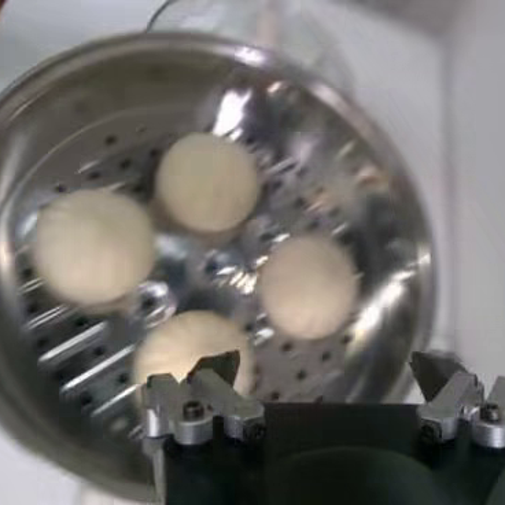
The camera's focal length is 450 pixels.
Need depth of the baozi from the camera. Give it in cm. -> about 31.4 centimetres
Let me know whether the baozi exceeds 20 centimetres in width. -> nope
I'm wondering how far the baozi at (x=206, y=181) is from the steamer at (x=389, y=233). Give it in cm. -> about 14.6 centimetres
How far back from the lens is the steamer? Give it in cm. -> about 35.6 centimetres
